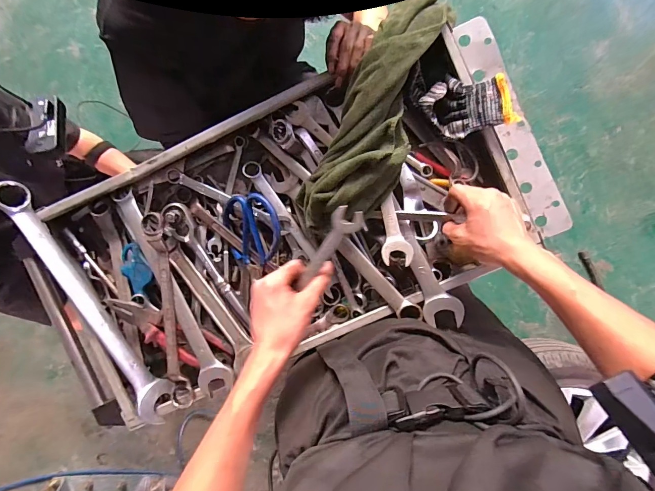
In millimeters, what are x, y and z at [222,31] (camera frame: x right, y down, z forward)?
(-200, -409, 679)

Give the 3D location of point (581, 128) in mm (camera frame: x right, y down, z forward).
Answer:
(865, -397, 1196)

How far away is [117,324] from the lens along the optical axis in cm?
55.0

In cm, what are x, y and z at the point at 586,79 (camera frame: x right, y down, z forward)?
(87.2, -55.7, 118.2)

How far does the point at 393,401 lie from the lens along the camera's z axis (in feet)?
1.001

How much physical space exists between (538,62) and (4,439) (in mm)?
2280

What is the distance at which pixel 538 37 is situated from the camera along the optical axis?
1167mm

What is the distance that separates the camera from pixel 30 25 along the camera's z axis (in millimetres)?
1314

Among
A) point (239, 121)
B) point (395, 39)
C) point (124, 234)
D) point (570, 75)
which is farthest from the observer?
point (570, 75)

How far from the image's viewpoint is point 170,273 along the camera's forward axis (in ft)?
1.682

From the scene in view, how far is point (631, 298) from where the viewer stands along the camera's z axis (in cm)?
126.0

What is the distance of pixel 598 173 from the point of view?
121.8 cm

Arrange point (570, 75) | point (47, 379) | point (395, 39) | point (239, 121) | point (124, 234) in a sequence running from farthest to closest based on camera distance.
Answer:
point (47, 379) > point (570, 75) > point (124, 234) > point (239, 121) > point (395, 39)

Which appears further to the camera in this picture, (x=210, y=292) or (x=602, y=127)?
(x=602, y=127)

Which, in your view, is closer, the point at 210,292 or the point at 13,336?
the point at 210,292

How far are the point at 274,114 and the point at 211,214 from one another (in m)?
0.180

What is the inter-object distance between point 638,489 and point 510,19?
4.468 ft

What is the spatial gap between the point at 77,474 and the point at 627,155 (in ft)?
7.534

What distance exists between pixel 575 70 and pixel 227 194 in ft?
4.191

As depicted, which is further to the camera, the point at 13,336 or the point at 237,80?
the point at 13,336

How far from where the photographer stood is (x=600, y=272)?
49.56 inches

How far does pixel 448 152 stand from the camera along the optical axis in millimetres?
494

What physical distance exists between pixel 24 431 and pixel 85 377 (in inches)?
47.63
